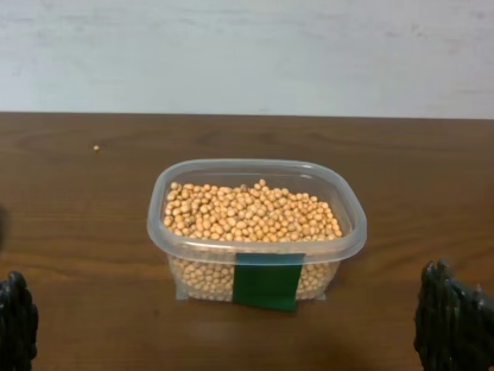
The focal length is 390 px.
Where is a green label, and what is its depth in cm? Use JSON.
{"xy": [264, 282], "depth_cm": 27.1}
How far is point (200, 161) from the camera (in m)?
0.340
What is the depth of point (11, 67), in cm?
57.1
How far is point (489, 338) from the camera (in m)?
0.067
